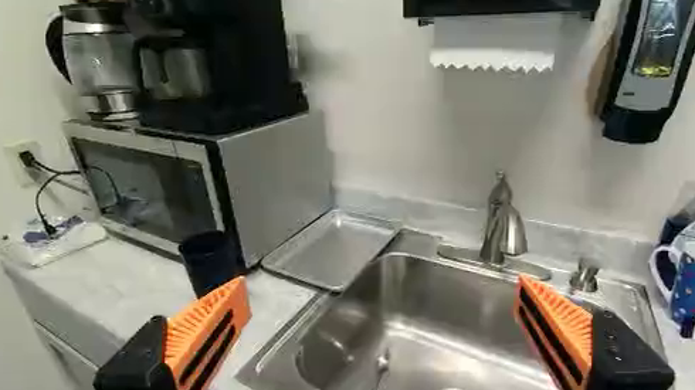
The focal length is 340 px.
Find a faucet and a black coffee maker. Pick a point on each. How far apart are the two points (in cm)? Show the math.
Faucet: at (509, 220), depth ~ 58.0 cm
Black coffee maker: at (203, 9), depth ~ 59.4 cm
Difference across the image ~ 65.2 cm
Depth difference = 59.4 - 58.0 = 1.4 cm
Straight-line distance = sqrt(difference across the image**2 + depth difference**2) = sqrt(65.2**2 + 1.4**2) = 65.2 cm
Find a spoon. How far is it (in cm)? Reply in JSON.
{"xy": [383, 362], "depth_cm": 79.8}
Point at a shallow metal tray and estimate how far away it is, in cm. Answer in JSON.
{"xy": [326, 255], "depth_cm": 84.8}
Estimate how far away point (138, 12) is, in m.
0.667
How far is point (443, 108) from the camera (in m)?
0.827
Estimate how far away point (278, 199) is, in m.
0.804
